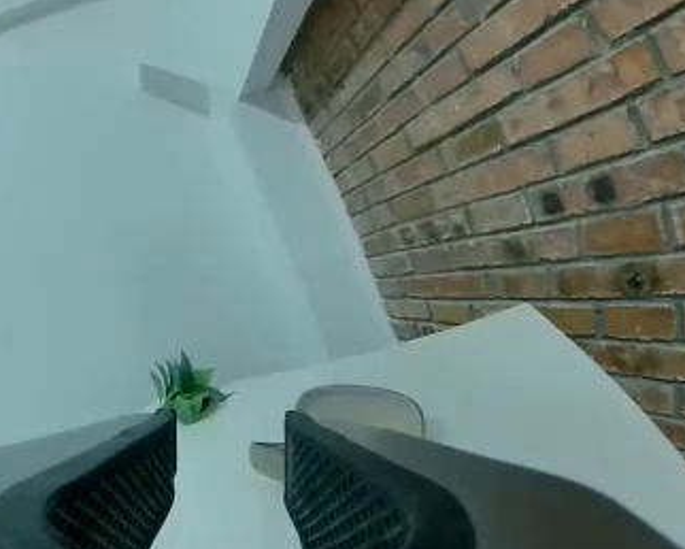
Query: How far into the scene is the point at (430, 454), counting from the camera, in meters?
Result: around 0.083 m
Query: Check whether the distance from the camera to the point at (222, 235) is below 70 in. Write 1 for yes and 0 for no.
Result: 1
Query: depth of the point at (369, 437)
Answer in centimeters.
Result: around 9.2 cm
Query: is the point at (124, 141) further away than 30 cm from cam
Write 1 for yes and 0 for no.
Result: 1
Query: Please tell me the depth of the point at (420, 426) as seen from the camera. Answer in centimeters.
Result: around 29.4 cm
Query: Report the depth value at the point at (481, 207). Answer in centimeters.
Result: around 55.6 cm
